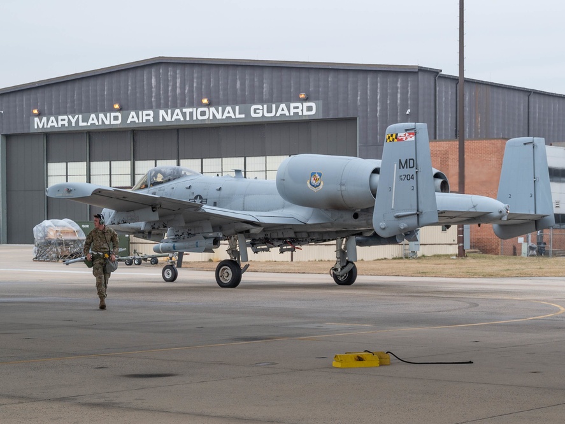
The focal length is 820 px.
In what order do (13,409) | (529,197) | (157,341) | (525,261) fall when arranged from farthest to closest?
(525,261), (529,197), (157,341), (13,409)

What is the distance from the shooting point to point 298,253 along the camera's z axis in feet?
151

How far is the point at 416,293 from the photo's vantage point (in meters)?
22.1

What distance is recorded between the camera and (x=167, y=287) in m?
25.6

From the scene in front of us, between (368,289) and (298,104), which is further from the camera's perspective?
(298,104)

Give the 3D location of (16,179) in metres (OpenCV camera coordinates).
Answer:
(-22.95, -2.81, 70.36)

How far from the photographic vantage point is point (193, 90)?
63.8 m

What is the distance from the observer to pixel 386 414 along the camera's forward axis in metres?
6.70

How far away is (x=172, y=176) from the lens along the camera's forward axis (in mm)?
27149

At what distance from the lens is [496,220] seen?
21.9 m

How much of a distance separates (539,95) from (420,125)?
5369 centimetres

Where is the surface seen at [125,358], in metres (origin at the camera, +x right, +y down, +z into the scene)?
(-1.93, 1.80, 10.01)

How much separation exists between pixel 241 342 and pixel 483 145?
44.9m

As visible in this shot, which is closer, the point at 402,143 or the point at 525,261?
the point at 402,143

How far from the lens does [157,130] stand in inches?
2630

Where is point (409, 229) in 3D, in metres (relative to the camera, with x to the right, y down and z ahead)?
(3.11, 0.43, 19.91)

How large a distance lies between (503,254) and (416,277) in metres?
23.3

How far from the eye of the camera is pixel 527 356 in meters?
10.00

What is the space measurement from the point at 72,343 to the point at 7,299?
9481 millimetres

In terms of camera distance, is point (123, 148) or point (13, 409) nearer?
point (13, 409)

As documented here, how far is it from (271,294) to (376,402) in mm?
14698

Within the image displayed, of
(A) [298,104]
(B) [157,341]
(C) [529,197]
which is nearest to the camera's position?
(B) [157,341]

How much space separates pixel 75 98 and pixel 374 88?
25341 millimetres
